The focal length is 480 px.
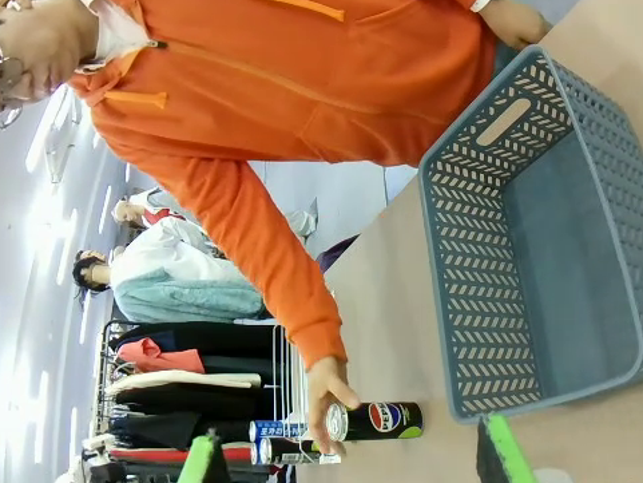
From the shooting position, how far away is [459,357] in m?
0.449

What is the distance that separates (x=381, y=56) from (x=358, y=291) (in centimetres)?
55.6

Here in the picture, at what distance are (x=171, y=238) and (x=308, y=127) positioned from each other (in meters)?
1.543

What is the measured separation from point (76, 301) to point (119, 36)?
15.471 feet

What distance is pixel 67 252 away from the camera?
14.466 ft

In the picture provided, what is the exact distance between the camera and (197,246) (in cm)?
207.8

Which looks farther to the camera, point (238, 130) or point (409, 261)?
point (409, 261)

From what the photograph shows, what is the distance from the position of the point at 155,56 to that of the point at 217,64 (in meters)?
0.079

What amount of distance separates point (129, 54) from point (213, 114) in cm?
13.7

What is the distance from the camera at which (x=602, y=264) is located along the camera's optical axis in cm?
42.3

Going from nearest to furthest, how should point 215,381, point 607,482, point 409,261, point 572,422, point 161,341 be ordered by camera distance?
point 607,482 < point 572,422 < point 409,261 < point 215,381 < point 161,341

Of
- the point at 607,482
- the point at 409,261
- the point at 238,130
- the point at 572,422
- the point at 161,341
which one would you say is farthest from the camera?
the point at 161,341

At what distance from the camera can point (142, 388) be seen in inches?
64.86

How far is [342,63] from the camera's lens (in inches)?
22.63

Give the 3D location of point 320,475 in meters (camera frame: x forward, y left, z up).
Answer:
(1.084, 0.011, -0.567)

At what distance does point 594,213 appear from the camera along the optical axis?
0.443m

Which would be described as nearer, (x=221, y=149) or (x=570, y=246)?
(x=570, y=246)

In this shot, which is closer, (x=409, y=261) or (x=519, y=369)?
(x=519, y=369)

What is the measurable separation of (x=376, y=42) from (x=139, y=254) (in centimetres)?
166.4

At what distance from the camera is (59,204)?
13.855 ft

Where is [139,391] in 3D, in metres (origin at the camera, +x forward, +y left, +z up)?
(1.645, 0.679, -0.540)

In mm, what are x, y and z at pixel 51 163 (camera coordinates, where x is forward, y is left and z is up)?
(4007, 2525, 745)

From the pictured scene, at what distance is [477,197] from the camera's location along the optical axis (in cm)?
55.5
